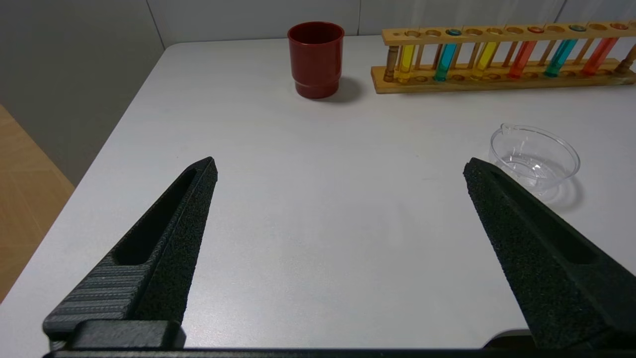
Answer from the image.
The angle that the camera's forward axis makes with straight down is 41°.
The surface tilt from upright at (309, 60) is 2°.
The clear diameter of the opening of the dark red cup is 7.3 centimeters.
